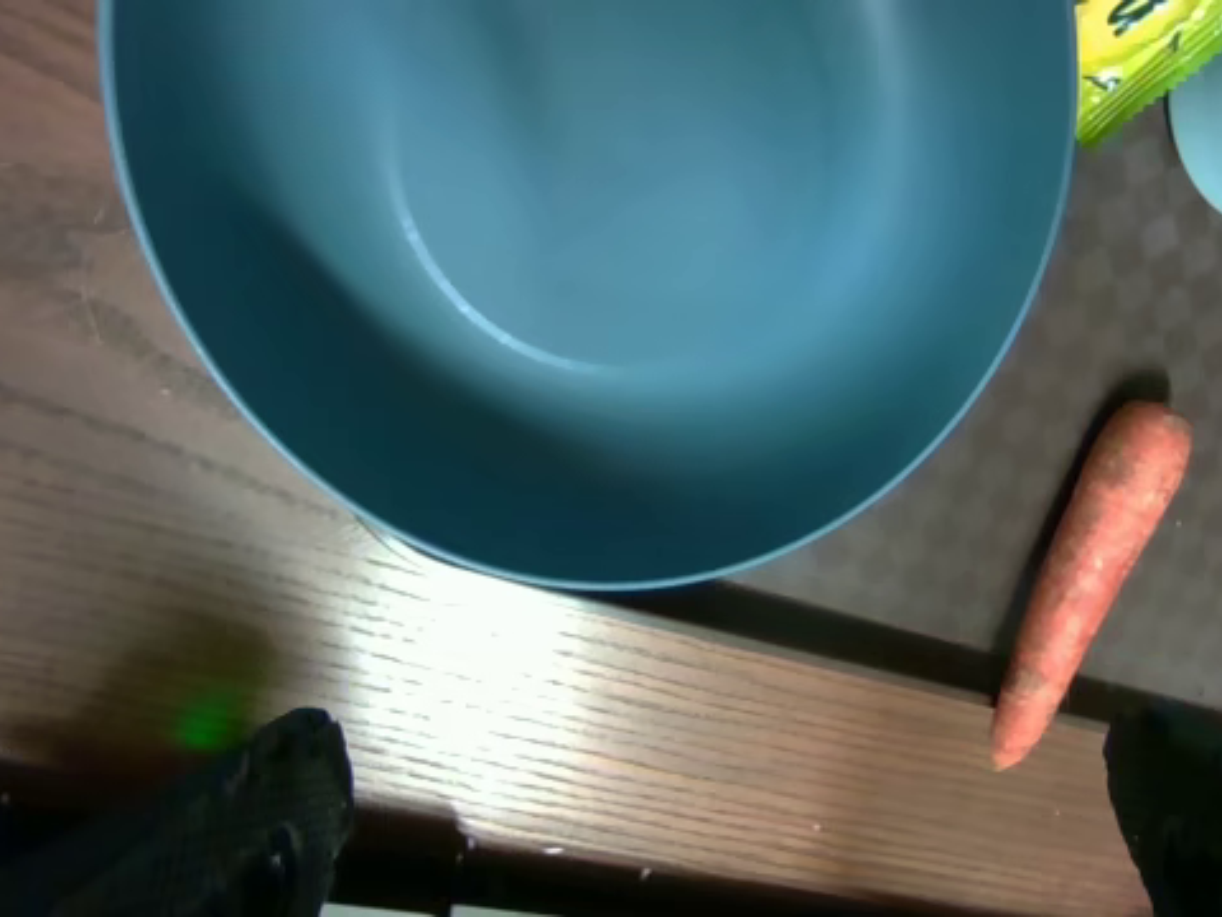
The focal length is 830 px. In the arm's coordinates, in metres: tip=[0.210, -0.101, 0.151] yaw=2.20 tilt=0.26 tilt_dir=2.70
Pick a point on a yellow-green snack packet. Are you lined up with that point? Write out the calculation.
Yellow-green snack packet: pixel (1149, 39)
Spot straight below the gripper: (600, 411)
Offset right in the image ≈ 0.137 m
Offset up in the image ≈ 0.096 m
Image right, in the arm's axes = (cos(yaw), sin(yaw)) = (cos(2.20), sin(2.20)) = (-0.589, 0.808)
Image up, in the arm's axes = (-sin(yaw), cos(yaw)) = (-0.808, -0.589)
Move = offset right × image right + offset up × image up = 0.137 × (-0.589, 0.808) + 0.096 × (-0.808, -0.589) = (-0.158, 0.054) m
Target = tip + move = (0.210, -0.101) + (-0.158, 0.054) = (0.052, -0.047) m
Length of the move = √((-0.158)² + 0.054²) = 0.167 m
Lined up (within 0.02 m)? 0.167 ≥ 0.02, so no
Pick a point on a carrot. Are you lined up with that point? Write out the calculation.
Carrot: pixel (1131, 475)
Spot straight below the gripper: (600, 411)
Offset right in the image ≈ 0.165 m
Offset up in the image ≈ -0.026 m
Image right, in the arm's axes = (cos(yaw), sin(yaw)) = (cos(2.20), sin(2.20)) = (-0.589, 0.808)
Image up, in the arm's axes = (-sin(yaw), cos(yaw)) = (-0.808, -0.589)
Move = offset right × image right + offset up × image up = 0.165 × (-0.589, 0.808) + (-0.026) × (-0.808, -0.589) = (-0.076, 0.149) m
Target = tip + move = (0.210, -0.101) + (-0.076, 0.149) = (0.134, 0.048) m
Length of the move = √((-0.076)² + 0.149²) = 0.167 m
Lined up (within 0.02 m)? 0.167 ≥ 0.02, so no
